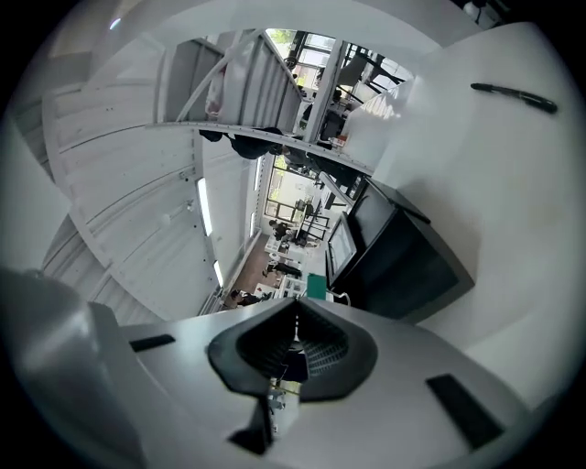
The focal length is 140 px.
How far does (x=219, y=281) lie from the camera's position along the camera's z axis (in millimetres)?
3632

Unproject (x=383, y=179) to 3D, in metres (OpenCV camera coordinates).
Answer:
(0.240, -0.143, 0.335)

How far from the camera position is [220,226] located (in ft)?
11.754

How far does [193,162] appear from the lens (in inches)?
74.55

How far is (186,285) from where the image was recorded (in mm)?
2604

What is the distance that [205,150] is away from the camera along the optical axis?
1.827 m

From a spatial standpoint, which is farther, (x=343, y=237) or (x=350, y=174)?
(x=350, y=174)

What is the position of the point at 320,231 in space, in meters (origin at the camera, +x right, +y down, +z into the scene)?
(0.709, -0.001, 4.052)

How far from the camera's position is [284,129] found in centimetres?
146.2

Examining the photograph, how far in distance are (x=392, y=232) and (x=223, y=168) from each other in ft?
11.735

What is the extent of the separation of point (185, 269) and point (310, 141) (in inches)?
135.14

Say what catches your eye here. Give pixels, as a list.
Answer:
- pen (524,96)
- box (403,257)
- clip (316,287)

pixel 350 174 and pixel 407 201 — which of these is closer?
pixel 407 201

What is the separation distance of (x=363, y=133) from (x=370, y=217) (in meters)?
1.152

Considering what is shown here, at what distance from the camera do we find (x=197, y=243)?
2.749m

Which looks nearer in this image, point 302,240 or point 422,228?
point 422,228

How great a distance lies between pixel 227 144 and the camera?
8.568ft

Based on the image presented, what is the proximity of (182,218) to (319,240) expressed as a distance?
134.21 inches
